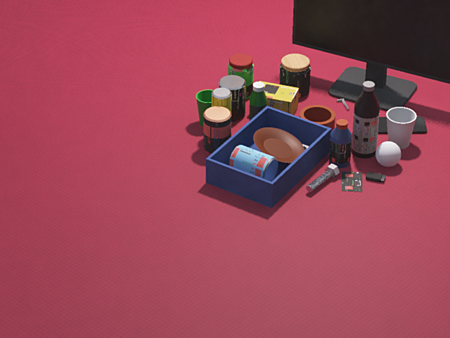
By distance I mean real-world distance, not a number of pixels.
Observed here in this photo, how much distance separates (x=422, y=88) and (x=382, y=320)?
3.345ft

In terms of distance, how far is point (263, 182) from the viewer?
11.831 feet

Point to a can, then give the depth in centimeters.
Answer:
[254,163], 367.9 centimeters

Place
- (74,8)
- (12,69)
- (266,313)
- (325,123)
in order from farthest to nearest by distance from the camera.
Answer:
(74,8) > (12,69) > (325,123) > (266,313)

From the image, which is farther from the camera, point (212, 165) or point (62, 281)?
point (212, 165)

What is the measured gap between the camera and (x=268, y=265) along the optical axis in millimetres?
3447

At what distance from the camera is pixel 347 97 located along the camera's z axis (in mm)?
4043

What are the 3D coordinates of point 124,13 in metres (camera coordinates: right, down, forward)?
(-0.310, -0.479, 4.445)

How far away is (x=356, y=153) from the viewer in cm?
381.7

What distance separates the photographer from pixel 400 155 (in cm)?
376.1

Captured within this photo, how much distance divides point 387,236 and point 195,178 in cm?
53.5

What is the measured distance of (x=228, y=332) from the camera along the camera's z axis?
10.672 ft

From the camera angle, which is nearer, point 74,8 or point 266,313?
point 266,313

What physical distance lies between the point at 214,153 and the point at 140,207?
239 millimetres

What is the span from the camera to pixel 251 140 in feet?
12.645

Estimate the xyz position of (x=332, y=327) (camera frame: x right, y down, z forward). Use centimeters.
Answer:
(24.5, 36.0, 326.7)

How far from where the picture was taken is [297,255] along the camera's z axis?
3480mm

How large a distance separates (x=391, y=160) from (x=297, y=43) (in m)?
0.554
